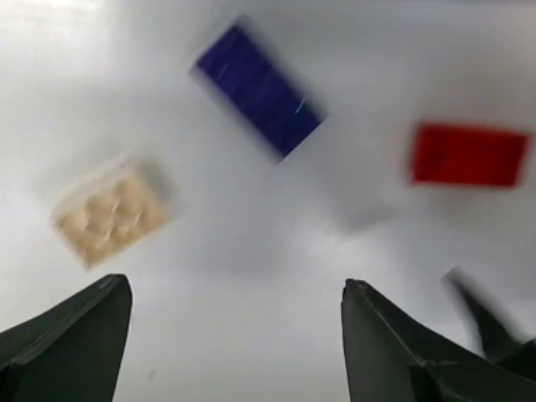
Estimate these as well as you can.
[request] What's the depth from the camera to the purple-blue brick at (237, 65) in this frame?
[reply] approximately 247 mm
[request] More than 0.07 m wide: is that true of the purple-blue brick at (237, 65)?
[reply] no
